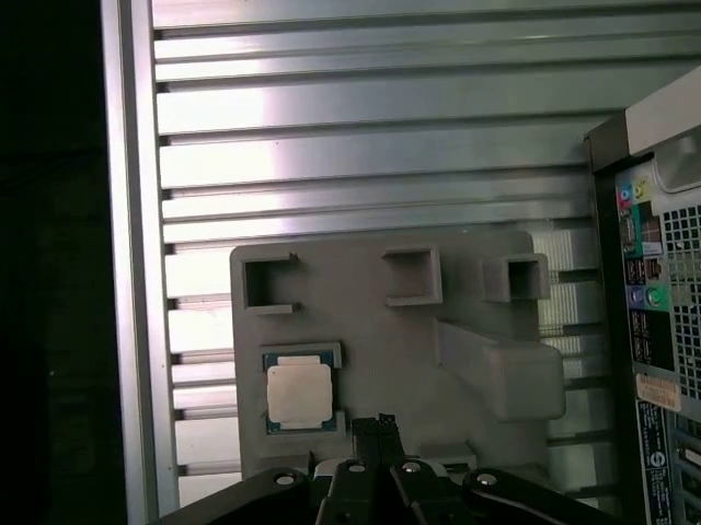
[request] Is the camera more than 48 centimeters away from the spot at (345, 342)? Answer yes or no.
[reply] No.
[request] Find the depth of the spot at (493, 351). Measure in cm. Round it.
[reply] ~18 centimeters.
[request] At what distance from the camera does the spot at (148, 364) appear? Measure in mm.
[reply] ~314 millimeters.
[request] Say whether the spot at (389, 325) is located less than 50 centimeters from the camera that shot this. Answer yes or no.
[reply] Yes.
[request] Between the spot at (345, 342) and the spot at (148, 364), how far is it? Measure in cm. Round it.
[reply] ~14 centimeters.
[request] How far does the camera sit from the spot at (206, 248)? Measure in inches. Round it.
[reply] ~12 inches.
